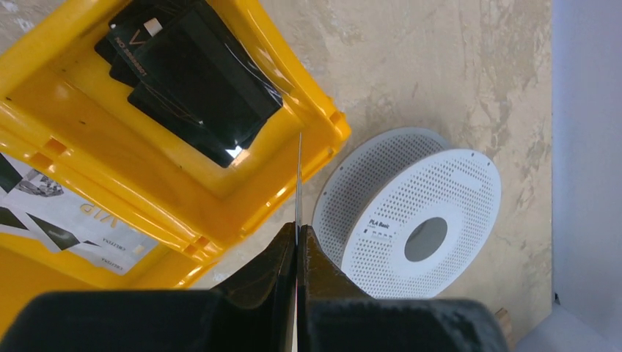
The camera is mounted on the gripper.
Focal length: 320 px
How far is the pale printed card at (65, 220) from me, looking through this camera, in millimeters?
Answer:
Roughly 218 millimeters.
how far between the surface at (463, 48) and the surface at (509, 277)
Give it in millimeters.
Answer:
Roughly 488 millimeters.
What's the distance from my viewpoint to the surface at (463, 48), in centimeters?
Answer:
Roughly 31.4 centimeters.
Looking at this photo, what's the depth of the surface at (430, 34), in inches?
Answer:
Roughly 11.5 inches.
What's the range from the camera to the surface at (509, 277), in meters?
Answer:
Roughly 0.603 meters.
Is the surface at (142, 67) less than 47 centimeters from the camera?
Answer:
Yes.
